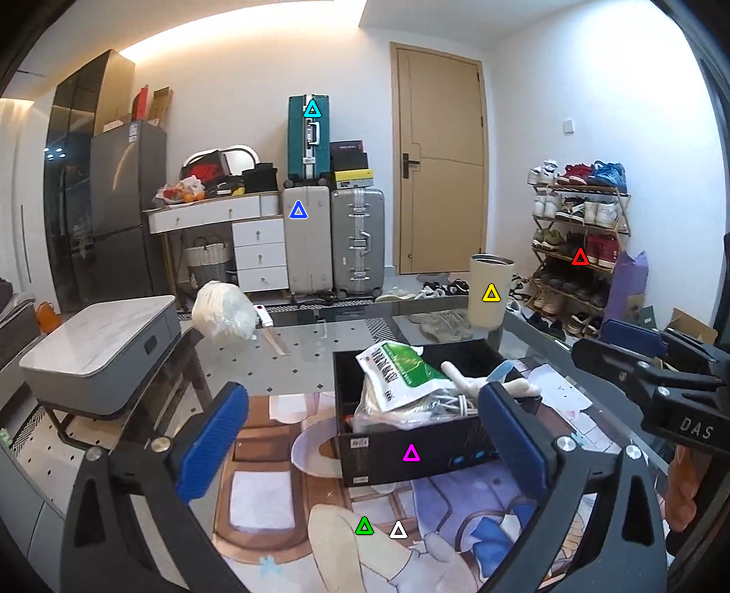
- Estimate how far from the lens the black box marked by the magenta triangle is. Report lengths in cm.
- 19.3 centimetres, roughly.
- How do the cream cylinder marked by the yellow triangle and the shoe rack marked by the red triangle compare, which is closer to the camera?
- That's the cream cylinder.
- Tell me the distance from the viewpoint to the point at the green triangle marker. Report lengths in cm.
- Maybe 16.8 centimetres.
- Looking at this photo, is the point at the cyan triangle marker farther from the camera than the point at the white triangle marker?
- yes
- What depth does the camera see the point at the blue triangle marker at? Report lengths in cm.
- It's roughly 164.1 centimetres from the lens.
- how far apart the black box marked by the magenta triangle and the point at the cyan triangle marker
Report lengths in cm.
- 187.3 centimetres or so.
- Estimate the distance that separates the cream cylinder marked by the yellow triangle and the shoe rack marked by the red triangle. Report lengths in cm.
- About 129.7 centimetres, straight-line.
